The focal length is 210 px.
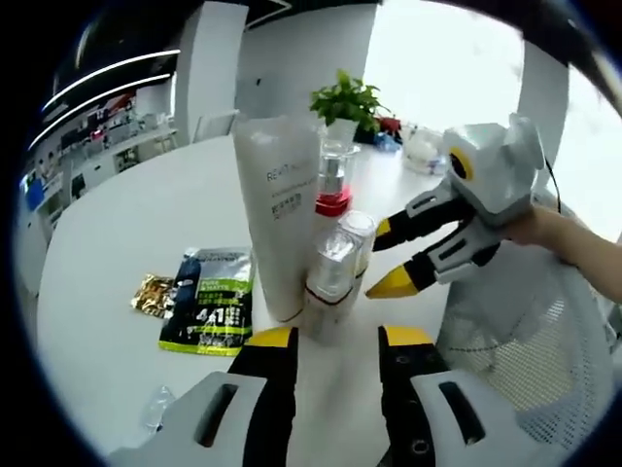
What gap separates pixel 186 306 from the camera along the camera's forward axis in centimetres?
18.9

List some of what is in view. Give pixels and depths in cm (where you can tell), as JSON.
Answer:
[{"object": "green-and-black sachet", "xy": [209, 302], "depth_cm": 20.0}, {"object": "potted plant", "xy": [348, 102], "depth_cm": 77.7}, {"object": "white round table", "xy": [126, 243]}, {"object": "red collar", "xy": [332, 206], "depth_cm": 14.8}, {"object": "white mesh seat", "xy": [525, 341]}, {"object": "tall white tube", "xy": [282, 209], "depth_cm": 10.7}]

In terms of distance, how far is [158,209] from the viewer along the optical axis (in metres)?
0.33

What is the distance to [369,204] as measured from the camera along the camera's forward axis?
441 mm

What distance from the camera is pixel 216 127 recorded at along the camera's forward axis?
0.98 meters

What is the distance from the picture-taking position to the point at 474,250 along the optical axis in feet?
0.44

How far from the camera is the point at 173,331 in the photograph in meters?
0.16

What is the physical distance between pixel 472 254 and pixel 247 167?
0.16m

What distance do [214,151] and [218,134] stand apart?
0.55 metres

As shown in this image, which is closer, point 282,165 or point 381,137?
point 282,165

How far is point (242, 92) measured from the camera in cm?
235.0

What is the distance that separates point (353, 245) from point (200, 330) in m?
0.18

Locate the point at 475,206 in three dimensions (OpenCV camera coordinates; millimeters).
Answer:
(120, -27, 140)

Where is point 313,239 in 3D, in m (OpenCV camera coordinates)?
(-0.012, 0.000, 0.134)

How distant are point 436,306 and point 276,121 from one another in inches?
10.59

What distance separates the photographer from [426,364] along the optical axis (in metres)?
0.07

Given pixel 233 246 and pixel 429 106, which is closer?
pixel 233 246

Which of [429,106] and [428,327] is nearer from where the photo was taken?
[428,327]
